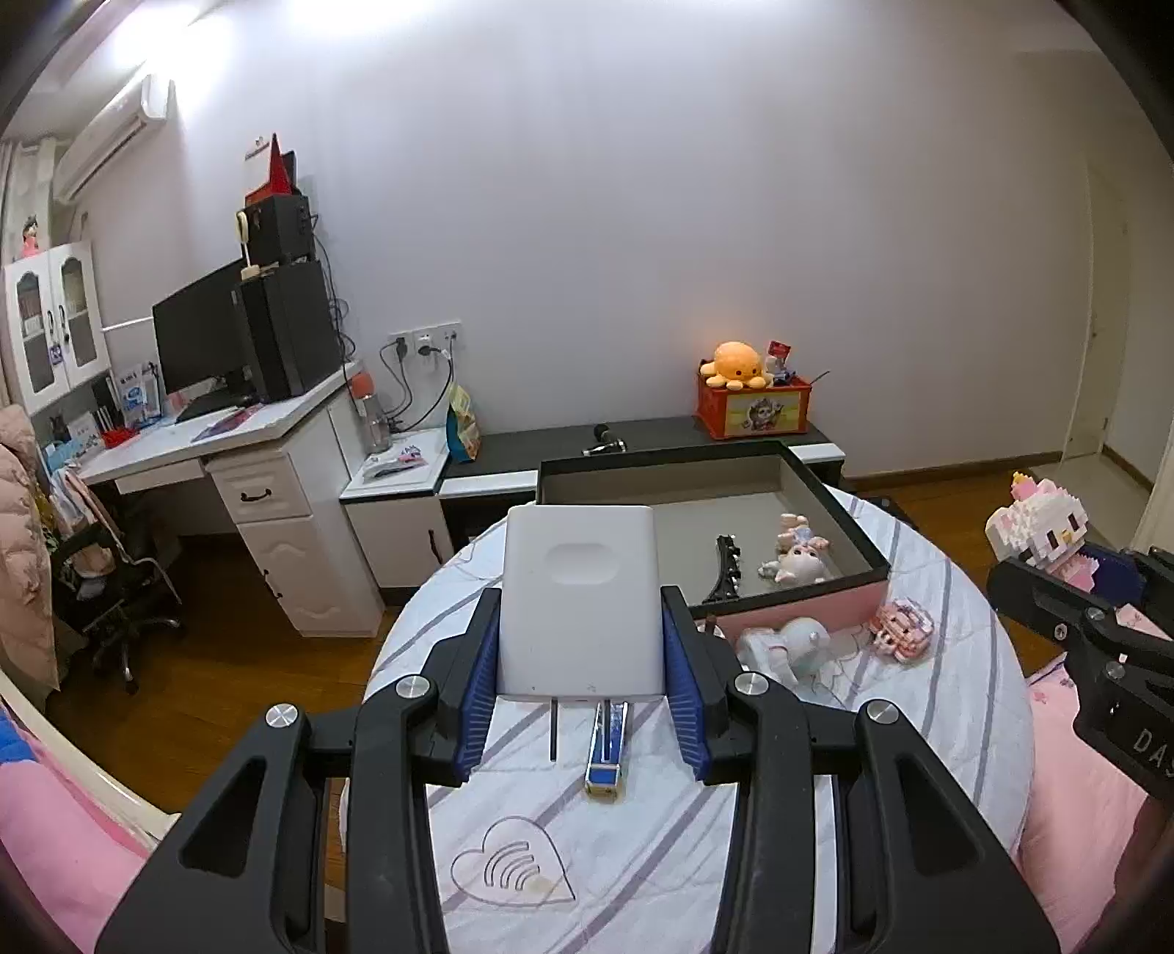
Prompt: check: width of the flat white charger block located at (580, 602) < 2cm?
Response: no

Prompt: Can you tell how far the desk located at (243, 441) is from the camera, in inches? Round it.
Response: 35in

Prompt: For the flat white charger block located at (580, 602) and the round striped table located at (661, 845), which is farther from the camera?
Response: the round striped table

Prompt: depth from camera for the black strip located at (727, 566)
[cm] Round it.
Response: 37cm

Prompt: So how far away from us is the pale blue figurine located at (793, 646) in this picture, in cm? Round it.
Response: 26cm

